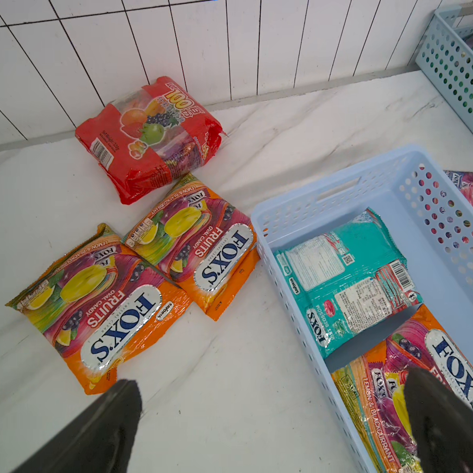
Would the horizontal pixel coordinate of the centre be smaller than that of the orange candy bag at pixel <100, 304>? no
Is there more horizontal room between the orange candy bag at pixel <100, 304> and the left edge of the photo than between it and the right edge? no
